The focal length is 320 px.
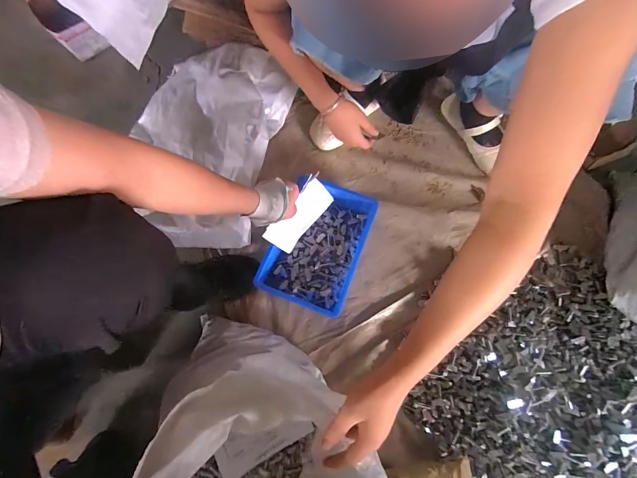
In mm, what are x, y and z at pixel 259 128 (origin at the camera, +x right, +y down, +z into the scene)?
(-119, -224, 643)

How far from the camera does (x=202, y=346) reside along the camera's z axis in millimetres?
562

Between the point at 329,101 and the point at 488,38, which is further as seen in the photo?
the point at 329,101

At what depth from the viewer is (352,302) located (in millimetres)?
654

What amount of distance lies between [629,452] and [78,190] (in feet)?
2.88

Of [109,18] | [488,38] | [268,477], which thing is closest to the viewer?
[488,38]

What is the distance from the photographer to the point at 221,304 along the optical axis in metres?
0.66

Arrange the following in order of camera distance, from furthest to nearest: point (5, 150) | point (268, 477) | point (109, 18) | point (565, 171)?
point (109, 18), point (268, 477), point (565, 171), point (5, 150)

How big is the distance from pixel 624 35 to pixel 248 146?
51.7cm

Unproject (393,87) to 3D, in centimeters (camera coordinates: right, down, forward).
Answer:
(15.8, -32.0, 67.2)

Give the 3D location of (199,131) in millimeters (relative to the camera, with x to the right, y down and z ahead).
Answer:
(-259, -234, 689)

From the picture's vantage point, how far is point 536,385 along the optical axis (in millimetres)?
563

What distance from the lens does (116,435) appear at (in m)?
0.57

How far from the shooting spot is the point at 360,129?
23.32 inches

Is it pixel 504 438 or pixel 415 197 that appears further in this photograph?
pixel 415 197

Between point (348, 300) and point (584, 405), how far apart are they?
1.496 feet

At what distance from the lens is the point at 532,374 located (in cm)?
56.1

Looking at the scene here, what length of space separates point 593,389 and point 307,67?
772mm

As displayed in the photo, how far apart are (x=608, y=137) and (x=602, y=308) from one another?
1.156 ft

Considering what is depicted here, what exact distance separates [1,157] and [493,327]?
0.69 meters

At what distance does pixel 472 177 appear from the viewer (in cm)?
72.5

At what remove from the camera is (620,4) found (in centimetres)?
23.9

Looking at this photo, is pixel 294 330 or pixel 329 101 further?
pixel 294 330
